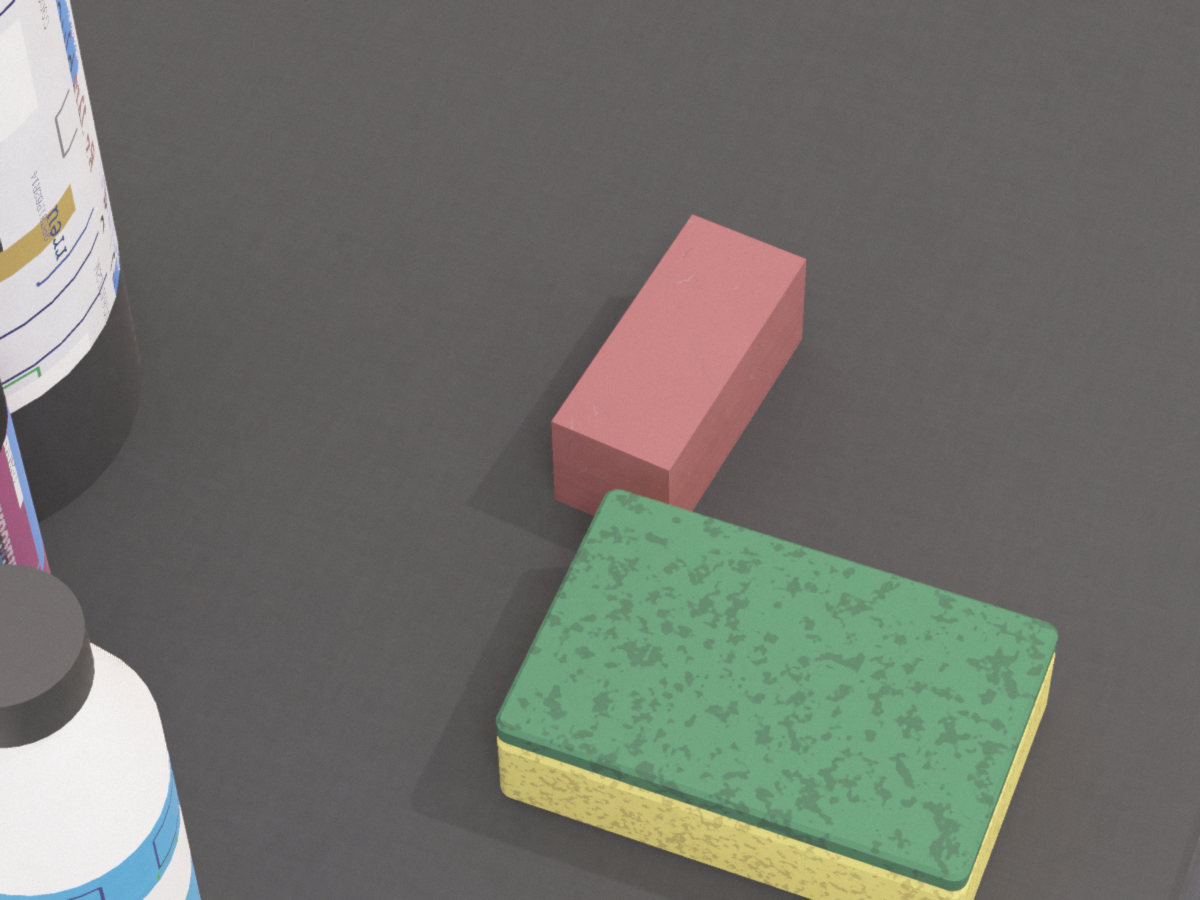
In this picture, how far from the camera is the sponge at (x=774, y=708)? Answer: 67.8 cm, roughly.
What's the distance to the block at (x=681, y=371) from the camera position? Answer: Roughly 72.9 cm from the viewpoint.
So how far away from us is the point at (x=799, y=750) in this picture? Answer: I'd estimate 67.1 cm.
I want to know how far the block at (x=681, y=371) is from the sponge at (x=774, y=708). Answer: My estimate is 8.8 cm.
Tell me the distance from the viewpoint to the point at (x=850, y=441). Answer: I'd say 75.3 cm.
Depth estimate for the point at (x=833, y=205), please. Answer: 79.5 cm from the camera.
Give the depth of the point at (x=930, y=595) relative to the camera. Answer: Around 69.4 cm.
